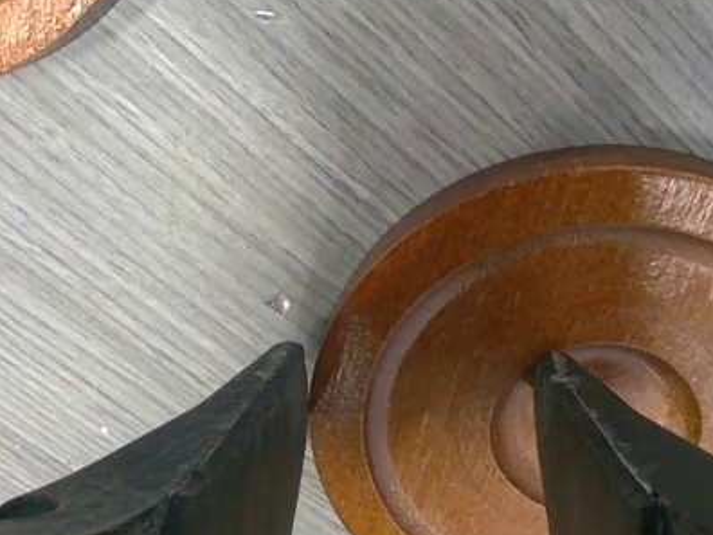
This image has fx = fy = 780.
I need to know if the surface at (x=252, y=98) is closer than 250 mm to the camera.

Yes.

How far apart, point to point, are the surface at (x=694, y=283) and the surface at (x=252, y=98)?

Roughly 82 mm.

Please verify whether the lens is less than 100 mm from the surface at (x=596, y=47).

No.

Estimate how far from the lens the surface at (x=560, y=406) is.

Roughly 117 mm.

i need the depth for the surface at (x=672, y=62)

Roughly 122 mm.

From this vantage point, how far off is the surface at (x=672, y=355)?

Roughly 136 mm.

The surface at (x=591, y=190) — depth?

Roughly 123 mm.

